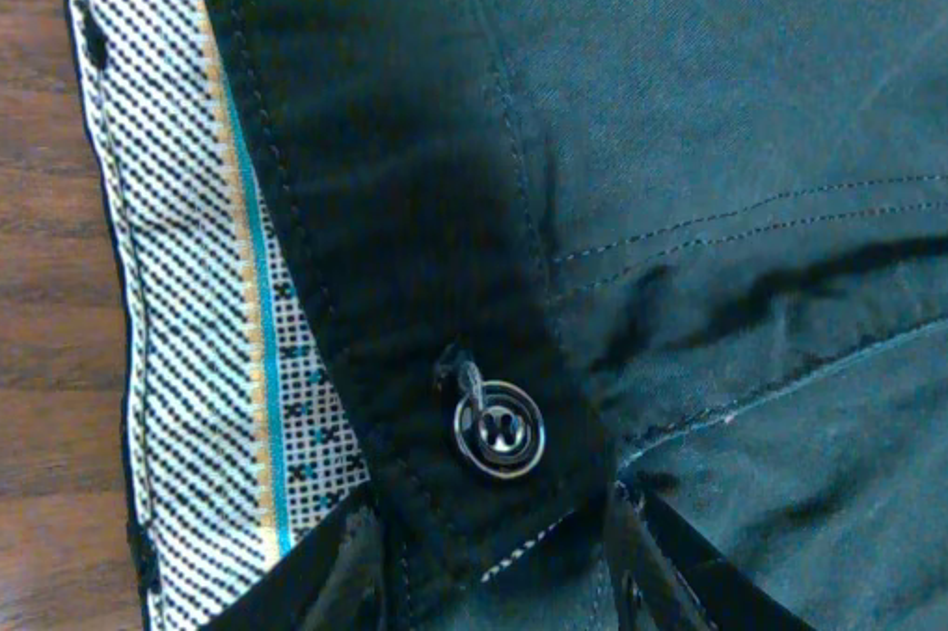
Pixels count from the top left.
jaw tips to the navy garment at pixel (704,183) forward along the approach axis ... 2 in
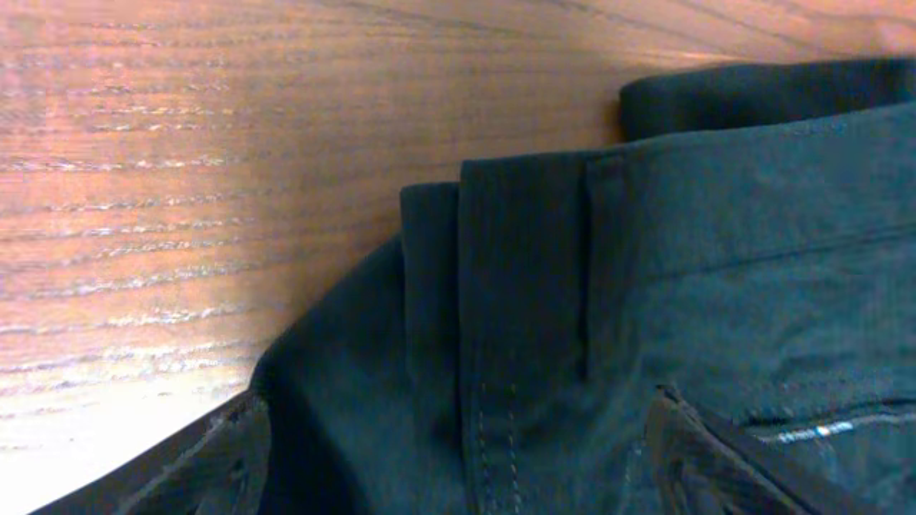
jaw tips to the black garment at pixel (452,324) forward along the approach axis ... 1 in
